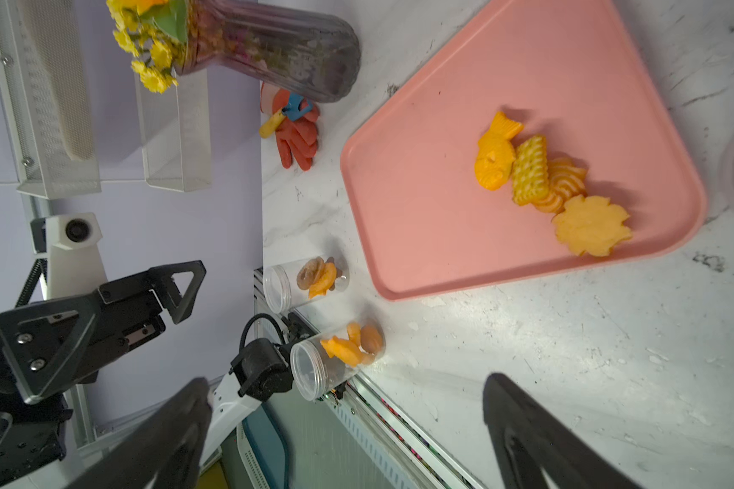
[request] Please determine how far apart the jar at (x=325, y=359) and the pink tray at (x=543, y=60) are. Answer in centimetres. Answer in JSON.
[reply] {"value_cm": 36}
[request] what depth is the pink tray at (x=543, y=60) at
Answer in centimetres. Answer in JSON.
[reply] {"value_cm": 23}
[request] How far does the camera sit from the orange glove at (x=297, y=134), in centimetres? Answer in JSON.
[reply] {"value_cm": 51}
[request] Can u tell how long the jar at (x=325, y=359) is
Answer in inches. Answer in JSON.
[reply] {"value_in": 5}
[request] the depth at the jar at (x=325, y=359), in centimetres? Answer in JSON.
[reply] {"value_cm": 36}
